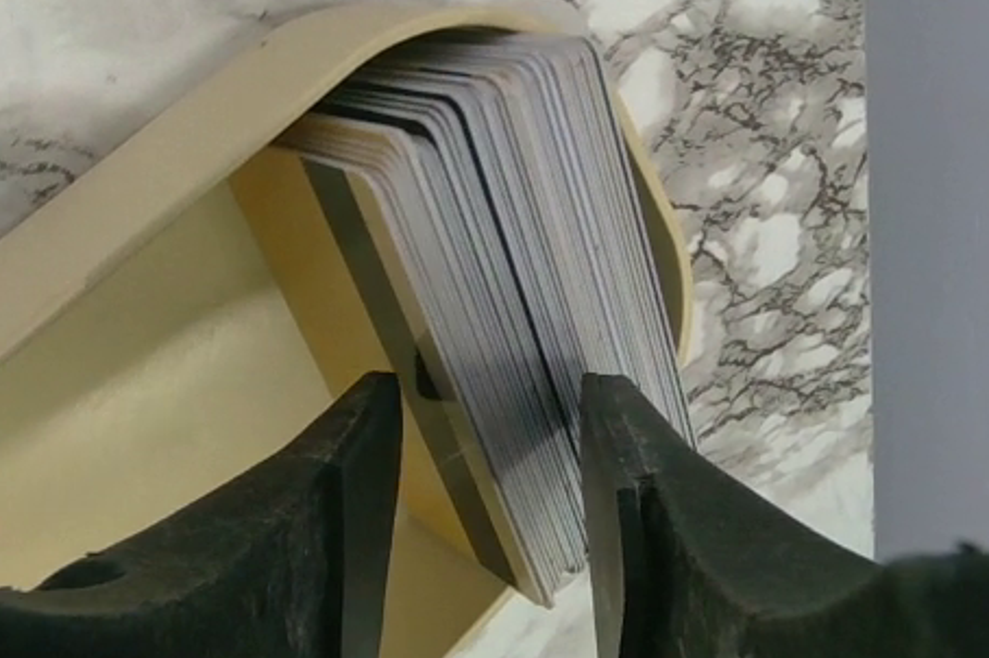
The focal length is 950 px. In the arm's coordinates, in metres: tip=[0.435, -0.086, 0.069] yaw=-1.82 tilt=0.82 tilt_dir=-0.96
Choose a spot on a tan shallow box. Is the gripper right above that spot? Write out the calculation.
Tan shallow box: at (110, 364)
Spot straight below the gripper: (493, 390)
Gap right in the image ≈ -0.046 m
Gap up in the image ≈ -0.001 m
Image right, in the arm's axes = (cos(yaw), sin(yaw)) = (cos(-1.82), sin(-1.82)) = (-0.247, -0.969)
Image up, in the arm's axes = (-sin(yaw), cos(yaw)) = (0.969, -0.247)
Move = gap right · image right + gap up · image up = -0.046 · (-0.247, -0.969) + (-0.001) · (0.969, -0.247) = (0.010, 0.045) m
Goal = tip + move = (0.435, -0.086) + (0.010, 0.045) = (0.445, -0.041) m
Length of the move = √(0.010² + 0.045²) = 0.046 m
Lined up (within 0.02 m)? 0.046 ≥ 0.02, so no
